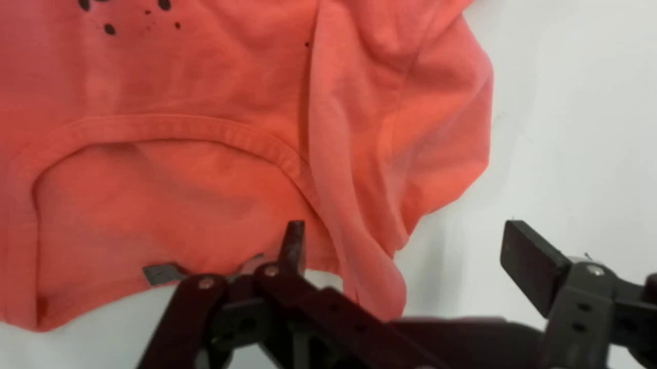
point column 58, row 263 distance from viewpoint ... 193 mm
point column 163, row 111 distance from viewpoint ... 168 mm
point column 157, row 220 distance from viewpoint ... 190 mm
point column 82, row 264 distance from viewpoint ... 195 mm
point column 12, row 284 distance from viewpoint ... 186 mm
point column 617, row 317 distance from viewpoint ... 111 mm
